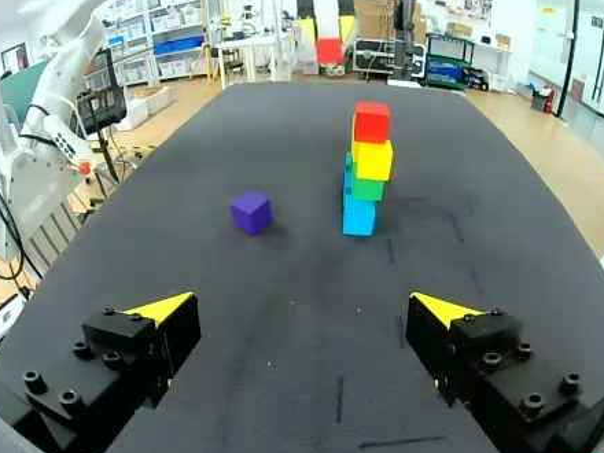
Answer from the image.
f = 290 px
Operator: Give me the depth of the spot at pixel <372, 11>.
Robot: Roughly 298.2 centimeters.
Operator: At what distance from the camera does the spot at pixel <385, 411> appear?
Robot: It's 16.4 centimeters away.
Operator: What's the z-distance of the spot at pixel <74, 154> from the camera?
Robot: Its depth is about 46.4 centimeters.
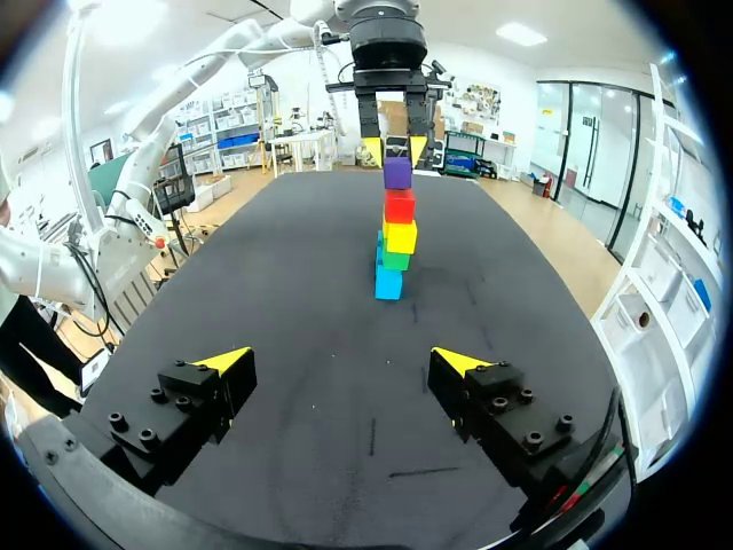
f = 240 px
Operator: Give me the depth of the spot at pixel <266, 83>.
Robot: Roughly 303.8 centimeters.
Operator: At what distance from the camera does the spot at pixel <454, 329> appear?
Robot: It's 25.1 centimeters away.
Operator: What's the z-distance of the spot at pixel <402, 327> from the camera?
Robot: Its depth is about 25.8 centimeters.
